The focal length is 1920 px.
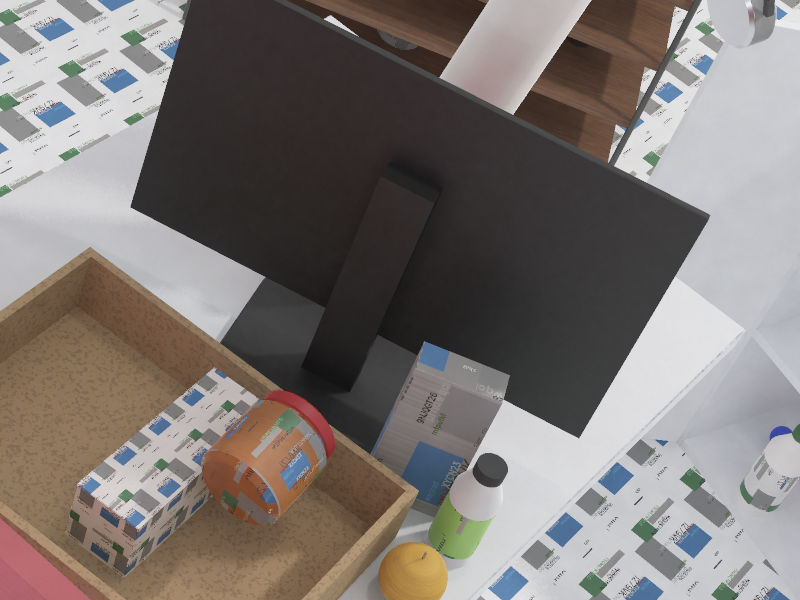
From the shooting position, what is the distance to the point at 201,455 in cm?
172.3

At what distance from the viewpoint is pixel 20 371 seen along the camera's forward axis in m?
1.821

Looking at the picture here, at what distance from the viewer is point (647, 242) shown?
171.5 centimetres

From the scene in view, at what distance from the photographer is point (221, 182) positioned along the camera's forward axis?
185.1cm

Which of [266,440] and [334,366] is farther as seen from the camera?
[334,366]

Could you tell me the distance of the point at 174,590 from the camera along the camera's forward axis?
1.705 m

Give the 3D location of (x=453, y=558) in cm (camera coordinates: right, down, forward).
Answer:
(5.0, 24.4, 181.1)

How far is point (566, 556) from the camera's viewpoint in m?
2.847

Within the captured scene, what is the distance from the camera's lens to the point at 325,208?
1.824 meters

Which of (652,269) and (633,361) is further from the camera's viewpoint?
(633,361)

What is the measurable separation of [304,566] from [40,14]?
5.899 ft

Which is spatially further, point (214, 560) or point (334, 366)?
point (334, 366)

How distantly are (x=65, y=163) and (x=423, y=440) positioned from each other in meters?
0.527

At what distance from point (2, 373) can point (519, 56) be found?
0.579 meters

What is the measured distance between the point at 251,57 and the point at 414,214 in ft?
0.676

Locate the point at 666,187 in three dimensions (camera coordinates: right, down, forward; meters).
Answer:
(0.367, -0.155, 2.645)

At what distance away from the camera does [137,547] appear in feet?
5.494
